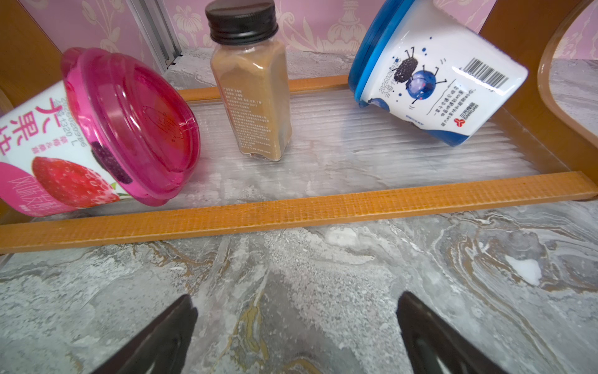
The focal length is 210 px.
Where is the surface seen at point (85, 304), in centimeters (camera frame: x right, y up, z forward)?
(-14.0, -7.5, 13.8)

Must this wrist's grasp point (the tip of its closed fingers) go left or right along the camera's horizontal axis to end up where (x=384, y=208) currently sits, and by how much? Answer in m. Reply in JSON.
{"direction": "right", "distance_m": 0.066}

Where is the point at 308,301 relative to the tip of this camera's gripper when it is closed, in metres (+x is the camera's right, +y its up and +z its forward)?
(0.008, -0.022, 0.043)

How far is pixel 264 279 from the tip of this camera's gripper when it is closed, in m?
0.057

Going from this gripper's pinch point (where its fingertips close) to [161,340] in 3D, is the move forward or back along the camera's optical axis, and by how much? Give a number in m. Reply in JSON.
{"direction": "back", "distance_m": 0.023}

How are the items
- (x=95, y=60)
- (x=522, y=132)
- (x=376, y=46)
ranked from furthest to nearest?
1. (x=522, y=132)
2. (x=376, y=46)
3. (x=95, y=60)

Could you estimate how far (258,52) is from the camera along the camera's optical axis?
128 mm

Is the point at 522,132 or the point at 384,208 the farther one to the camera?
the point at 522,132

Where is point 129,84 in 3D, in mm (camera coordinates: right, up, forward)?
(-101, 56, 127)

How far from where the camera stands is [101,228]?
157mm

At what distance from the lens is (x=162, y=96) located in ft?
0.530

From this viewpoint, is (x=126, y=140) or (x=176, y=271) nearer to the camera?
(x=126, y=140)

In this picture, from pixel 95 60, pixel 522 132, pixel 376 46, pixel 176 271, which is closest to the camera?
pixel 95 60

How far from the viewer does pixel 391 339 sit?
0.413ft

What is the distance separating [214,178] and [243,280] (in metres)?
0.093

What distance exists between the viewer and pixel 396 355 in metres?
0.122

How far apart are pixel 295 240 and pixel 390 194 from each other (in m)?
0.082

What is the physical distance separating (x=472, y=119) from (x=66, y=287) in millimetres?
317

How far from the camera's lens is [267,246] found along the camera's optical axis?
0.523ft

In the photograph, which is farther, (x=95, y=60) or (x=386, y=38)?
(x=386, y=38)

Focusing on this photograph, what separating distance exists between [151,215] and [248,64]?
127mm

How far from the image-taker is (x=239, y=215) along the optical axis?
0.520 ft

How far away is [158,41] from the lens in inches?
12.73

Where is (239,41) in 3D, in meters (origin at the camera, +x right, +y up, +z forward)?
(-0.034, 0.078, 0.123)

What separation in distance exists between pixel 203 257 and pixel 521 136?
31.1 centimetres

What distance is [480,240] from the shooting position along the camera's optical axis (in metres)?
0.160

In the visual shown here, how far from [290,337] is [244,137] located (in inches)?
5.55
